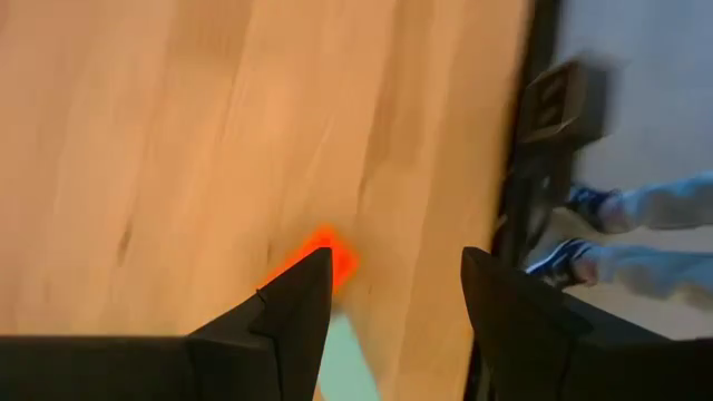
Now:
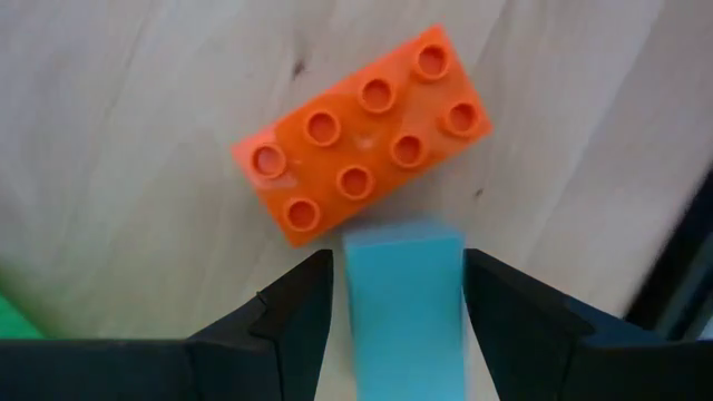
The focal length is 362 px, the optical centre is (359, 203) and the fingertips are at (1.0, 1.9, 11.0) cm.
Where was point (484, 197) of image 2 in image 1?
[371, 295]
